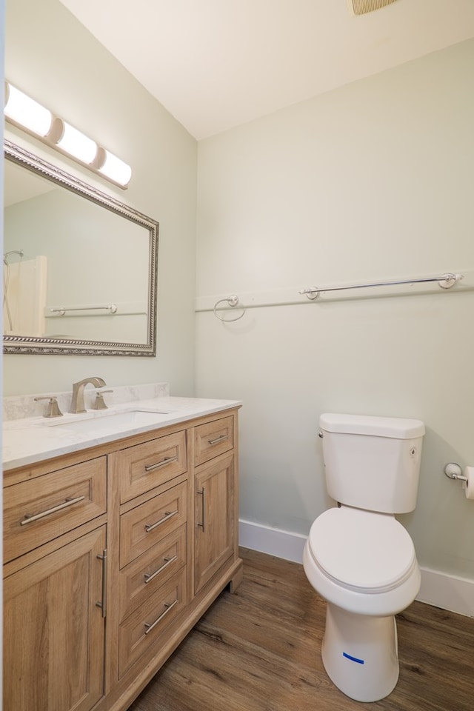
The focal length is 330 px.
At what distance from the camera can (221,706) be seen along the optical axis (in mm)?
1030

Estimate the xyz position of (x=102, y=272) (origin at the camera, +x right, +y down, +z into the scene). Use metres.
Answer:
(-0.61, -0.38, 1.50)

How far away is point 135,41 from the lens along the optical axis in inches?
58.1

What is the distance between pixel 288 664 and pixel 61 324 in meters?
1.52

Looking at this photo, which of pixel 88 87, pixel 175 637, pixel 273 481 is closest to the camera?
pixel 175 637

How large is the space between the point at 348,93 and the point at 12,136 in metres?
1.58

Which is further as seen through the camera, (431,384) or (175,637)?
(431,384)

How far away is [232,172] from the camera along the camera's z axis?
200 cm

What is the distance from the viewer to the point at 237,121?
6.43 feet

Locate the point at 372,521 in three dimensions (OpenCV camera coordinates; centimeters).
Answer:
(54, 66, 130)

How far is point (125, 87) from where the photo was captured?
1600 millimetres

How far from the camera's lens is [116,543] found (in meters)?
0.94

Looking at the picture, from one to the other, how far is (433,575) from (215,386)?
4.61 feet

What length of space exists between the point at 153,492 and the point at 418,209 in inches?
64.9

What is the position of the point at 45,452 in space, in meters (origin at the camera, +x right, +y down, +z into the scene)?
(-0.44, 0.22, 0.75)

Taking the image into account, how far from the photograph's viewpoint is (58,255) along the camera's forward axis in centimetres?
131

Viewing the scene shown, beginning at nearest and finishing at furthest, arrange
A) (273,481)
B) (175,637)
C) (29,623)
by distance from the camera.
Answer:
(29,623) → (175,637) → (273,481)

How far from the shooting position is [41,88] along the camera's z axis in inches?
48.7

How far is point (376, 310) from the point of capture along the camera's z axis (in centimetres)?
160

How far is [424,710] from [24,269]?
1.97 metres

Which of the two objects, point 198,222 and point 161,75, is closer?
point 161,75

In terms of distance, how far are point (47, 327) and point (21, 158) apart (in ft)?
1.98

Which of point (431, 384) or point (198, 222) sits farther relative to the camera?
point (198, 222)
